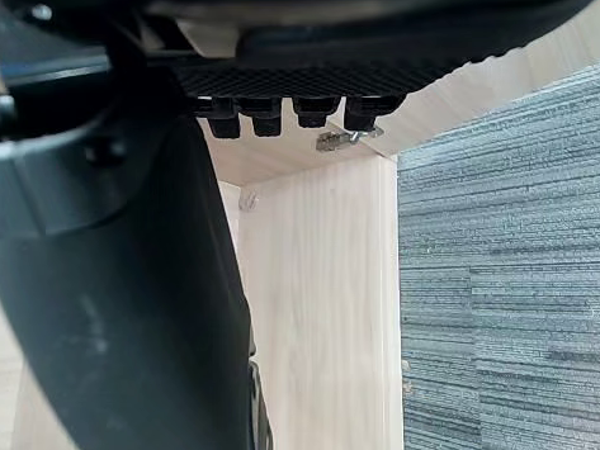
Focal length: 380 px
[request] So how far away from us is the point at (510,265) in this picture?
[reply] 594 millimeters
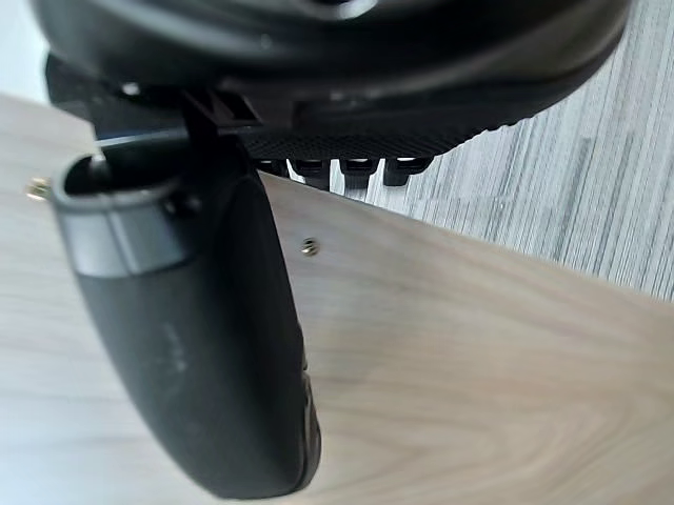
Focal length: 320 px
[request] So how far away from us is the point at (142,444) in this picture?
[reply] 90 millimeters
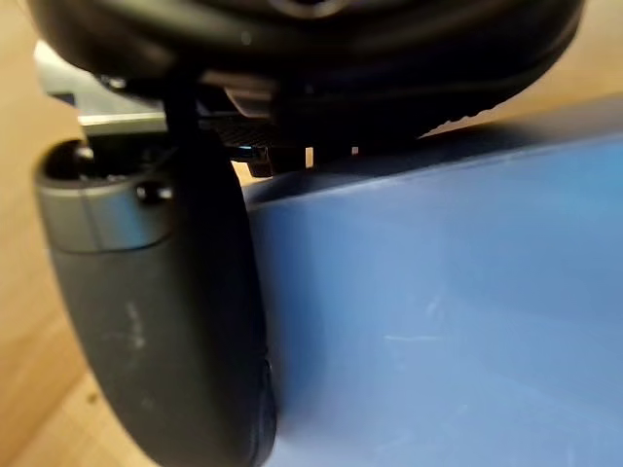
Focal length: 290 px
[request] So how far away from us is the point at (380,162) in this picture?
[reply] 64 millimeters
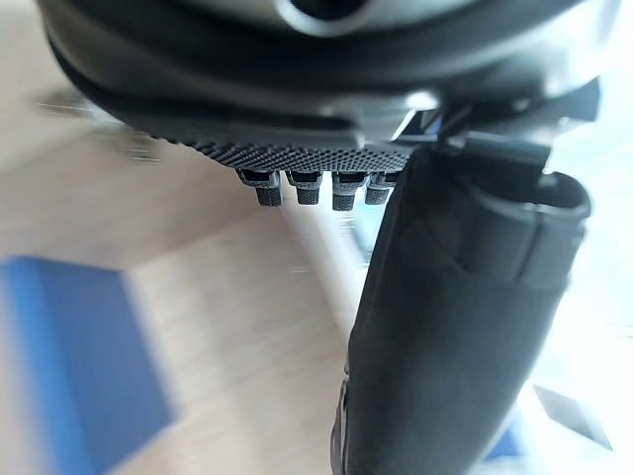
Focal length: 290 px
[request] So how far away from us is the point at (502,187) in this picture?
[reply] 47 millimeters
